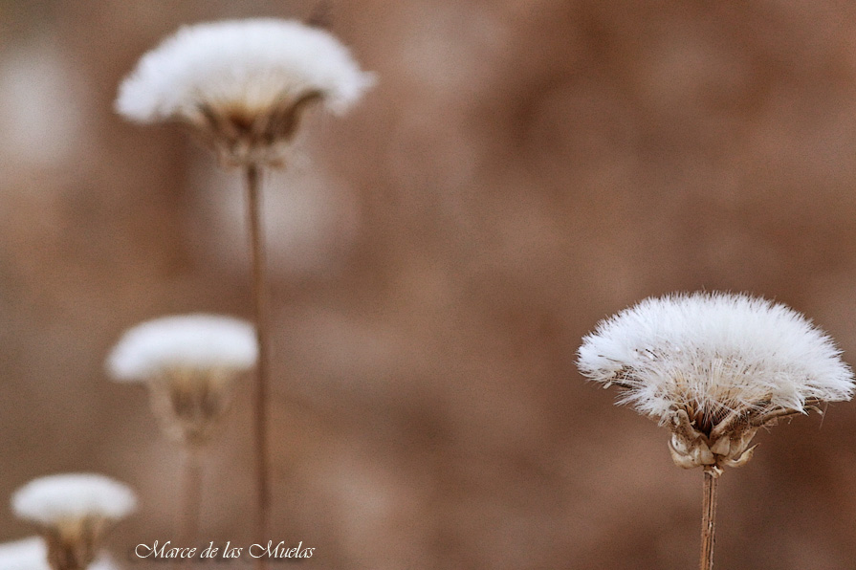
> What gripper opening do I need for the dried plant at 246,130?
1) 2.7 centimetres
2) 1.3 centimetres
1
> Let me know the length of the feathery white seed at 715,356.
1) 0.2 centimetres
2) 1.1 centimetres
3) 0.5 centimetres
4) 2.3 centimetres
4
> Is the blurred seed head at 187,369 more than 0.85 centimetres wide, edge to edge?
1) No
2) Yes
2
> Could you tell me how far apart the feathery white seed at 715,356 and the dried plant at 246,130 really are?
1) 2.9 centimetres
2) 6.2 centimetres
2
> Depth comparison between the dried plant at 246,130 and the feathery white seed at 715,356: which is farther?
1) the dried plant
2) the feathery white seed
1
